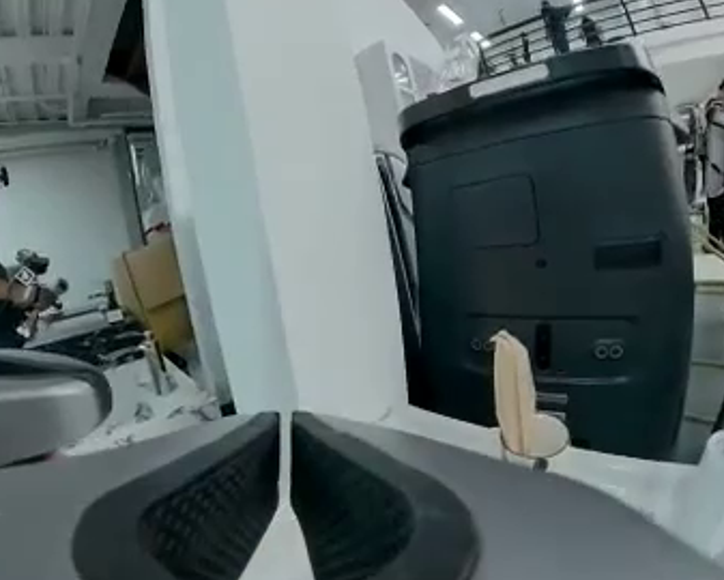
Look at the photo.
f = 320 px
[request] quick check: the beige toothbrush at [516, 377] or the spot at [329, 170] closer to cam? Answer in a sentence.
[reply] Out of the beige toothbrush at [516, 377] and the spot at [329, 170], closest to the camera is the beige toothbrush at [516, 377].
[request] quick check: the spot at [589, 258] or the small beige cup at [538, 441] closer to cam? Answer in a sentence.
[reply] Out of the spot at [589, 258] and the small beige cup at [538, 441], closest to the camera is the small beige cup at [538, 441].
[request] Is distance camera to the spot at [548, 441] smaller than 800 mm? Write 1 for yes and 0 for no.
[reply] 1
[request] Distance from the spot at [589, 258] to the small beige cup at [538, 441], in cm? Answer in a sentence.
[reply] The small beige cup at [538, 441] and the spot at [589, 258] are 32.9 cm apart.
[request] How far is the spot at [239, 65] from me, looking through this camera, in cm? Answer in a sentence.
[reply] The camera is separated from the spot at [239, 65] by 30.7 cm.
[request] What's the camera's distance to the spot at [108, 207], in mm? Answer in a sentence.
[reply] Seen from the camera, the spot at [108, 207] lies at a depth of 2552 mm.
